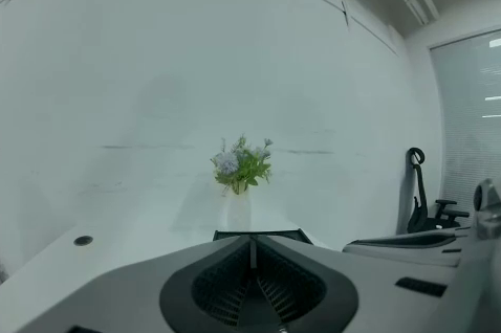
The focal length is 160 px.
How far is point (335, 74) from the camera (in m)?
0.72
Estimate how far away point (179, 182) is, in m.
0.49
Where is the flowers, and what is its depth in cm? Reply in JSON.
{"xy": [241, 167], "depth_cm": 36.6}
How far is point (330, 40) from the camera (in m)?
0.71
